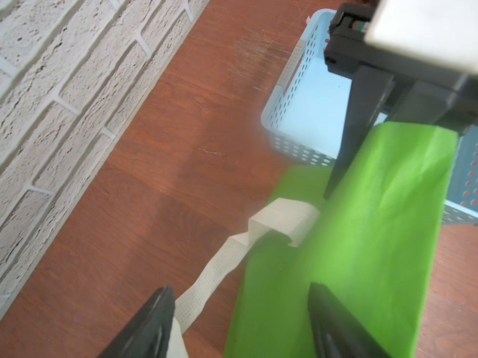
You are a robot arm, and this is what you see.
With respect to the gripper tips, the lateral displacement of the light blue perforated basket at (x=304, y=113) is 4.3 inches right.
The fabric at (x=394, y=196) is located 3.1 inches from the end effector's fingertips.
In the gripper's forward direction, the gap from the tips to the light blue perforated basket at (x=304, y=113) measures 12.8 inches.
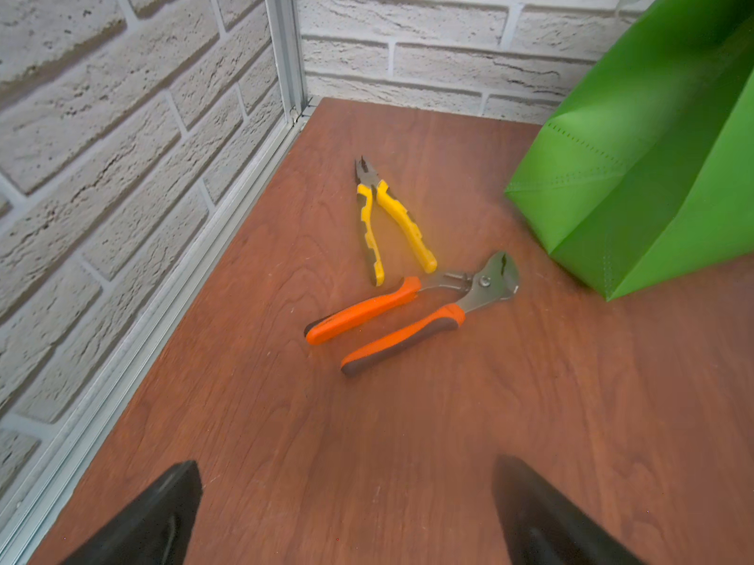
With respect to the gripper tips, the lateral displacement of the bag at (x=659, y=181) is 8.2 inches right.
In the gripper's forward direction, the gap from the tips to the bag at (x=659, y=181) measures 6.2 inches.
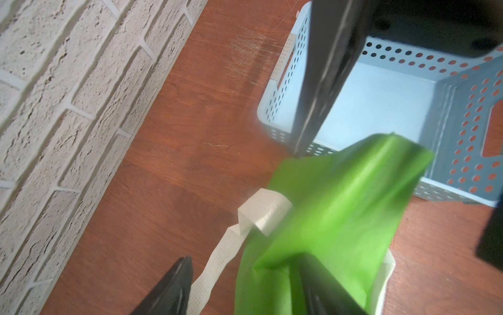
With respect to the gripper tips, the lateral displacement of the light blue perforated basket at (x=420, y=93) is 11.8 inches right.
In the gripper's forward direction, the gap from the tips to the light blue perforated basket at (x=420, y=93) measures 10.3 inches.
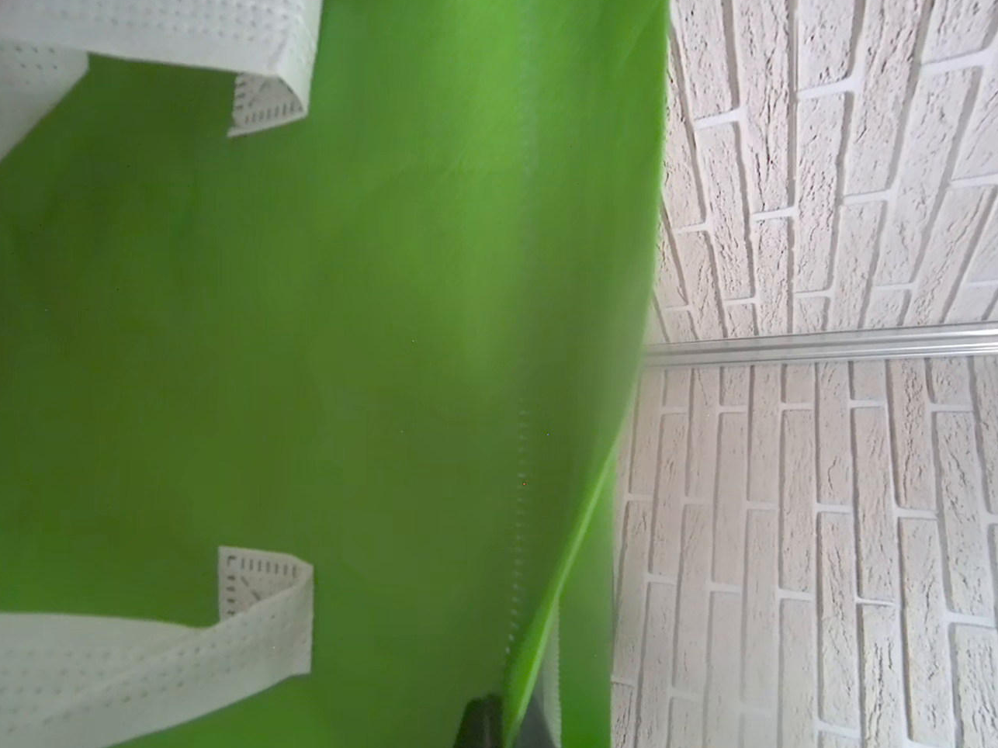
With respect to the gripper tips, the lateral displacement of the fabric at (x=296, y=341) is 1.7 inches left.
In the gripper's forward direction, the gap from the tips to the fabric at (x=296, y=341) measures 1.7 inches.
